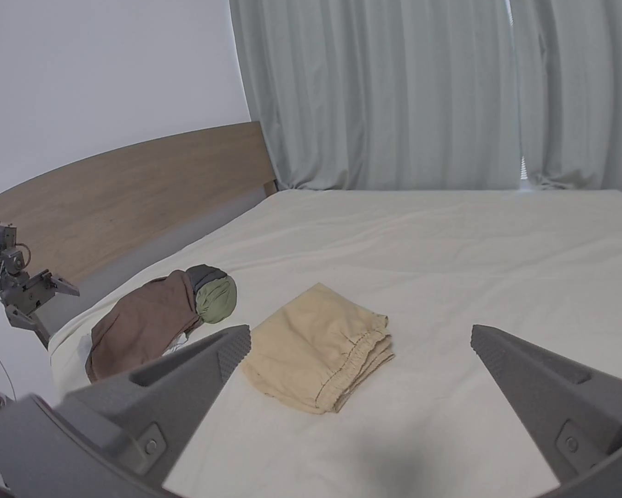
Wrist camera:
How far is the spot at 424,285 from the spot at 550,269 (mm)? about 333 millimeters
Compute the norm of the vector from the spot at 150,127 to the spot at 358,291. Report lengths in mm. about 1137 millimeters
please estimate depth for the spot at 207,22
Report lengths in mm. about 994 millimeters
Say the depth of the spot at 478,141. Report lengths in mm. about 847 millimeters
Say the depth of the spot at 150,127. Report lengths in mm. about 935 millimeters
